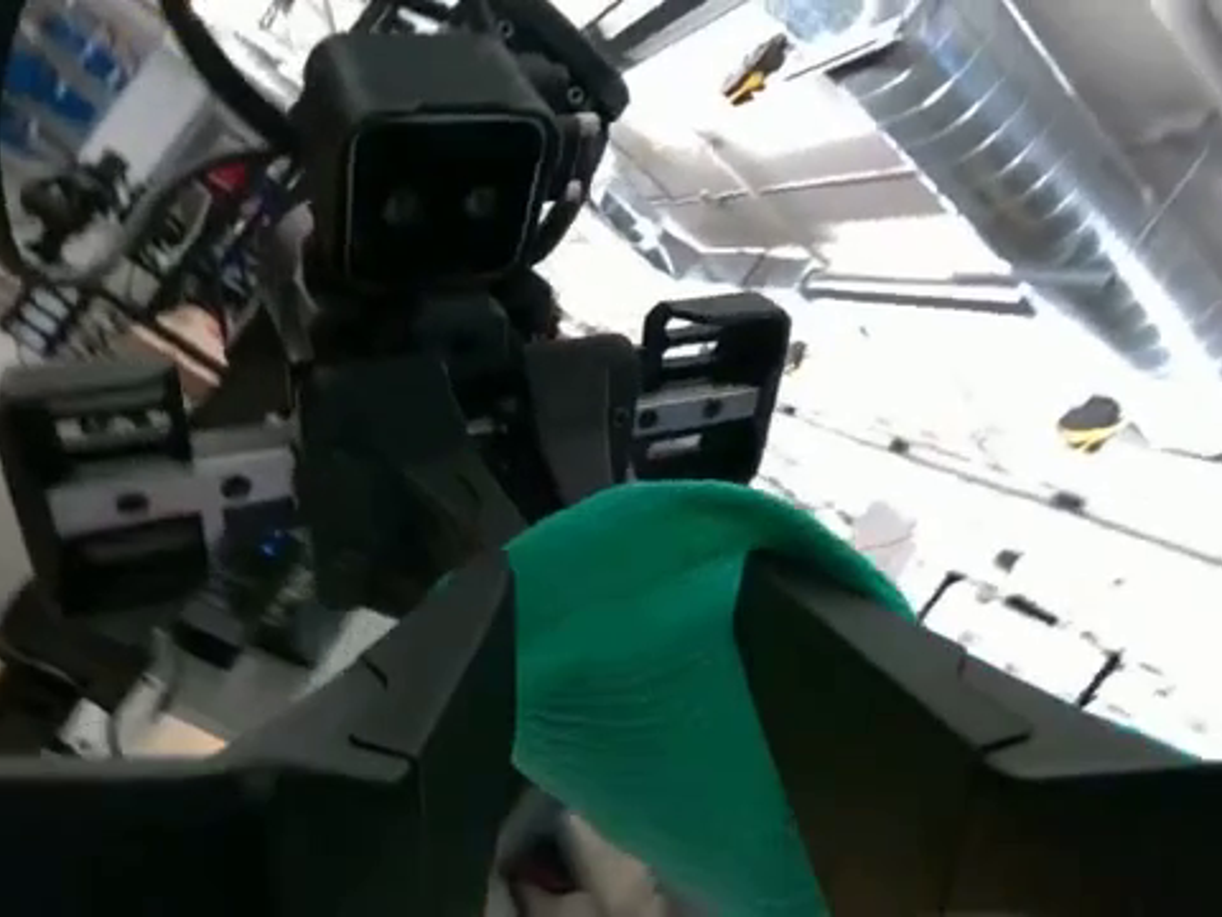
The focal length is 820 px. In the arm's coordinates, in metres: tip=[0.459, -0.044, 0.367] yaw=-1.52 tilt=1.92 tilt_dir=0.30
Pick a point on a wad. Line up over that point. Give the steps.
Wad: at (625, 727)
Where the gripper would land: (547, 702)
Offset right in the picture ~ 0.009 m
Offset up in the picture ~ -0.005 m
Picture right, in the arm's axes = (cos(yaw), sin(yaw)) = (cos(-1.52), sin(-1.52)) = (0.051, -0.999)
Picture up, in the arm's axes = (-sin(yaw), cos(yaw)) = (0.999, 0.051)
Move = offset right * picture right + offset up * picture up = 0.009 * (0.051, -0.999) + (-0.005) * (0.999, 0.051) = (-0.005, -0.009) m
Target = tip + move = (0.459, -0.044) + (-0.005, -0.009) = (0.454, -0.053) m
Length of the move = sqrt((-0.005)**2 + (-0.009)**2) = 0.010 m
Lined up to begin with (within 0.02 m)? 0.010 < 0.02, so yes
